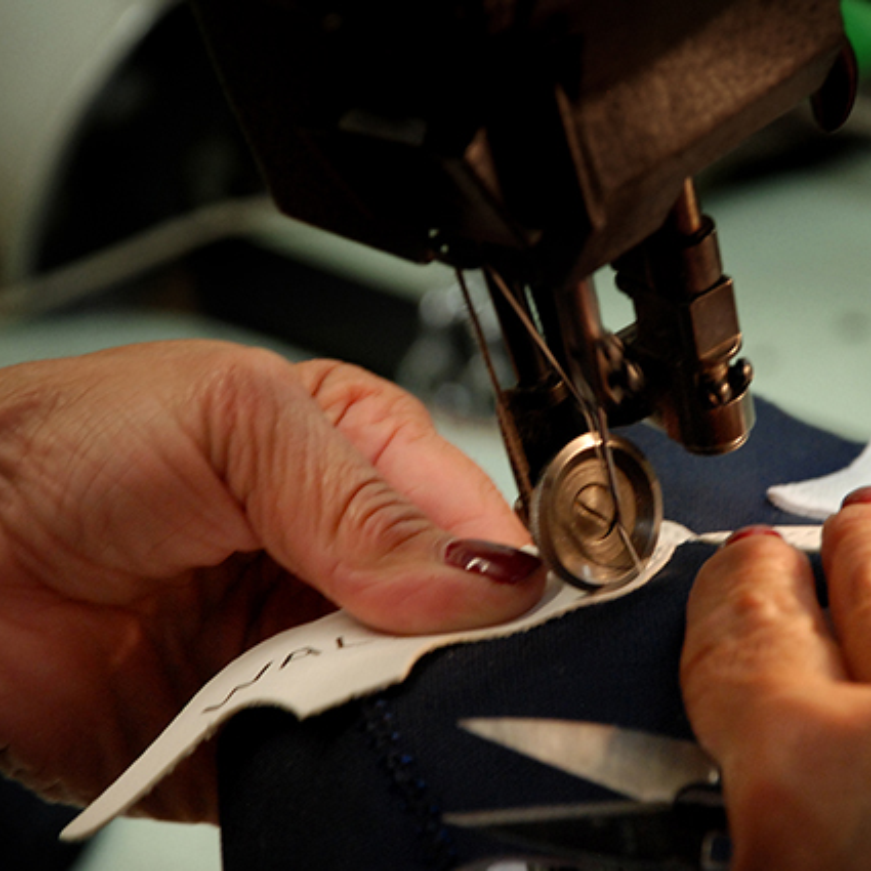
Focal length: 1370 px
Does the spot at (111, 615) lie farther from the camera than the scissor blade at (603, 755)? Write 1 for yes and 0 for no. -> 1
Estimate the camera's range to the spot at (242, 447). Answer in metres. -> 0.301
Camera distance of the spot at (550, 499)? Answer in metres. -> 0.252
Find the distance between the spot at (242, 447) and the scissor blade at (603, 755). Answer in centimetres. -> 11.4
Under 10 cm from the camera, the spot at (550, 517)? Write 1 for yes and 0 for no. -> 0
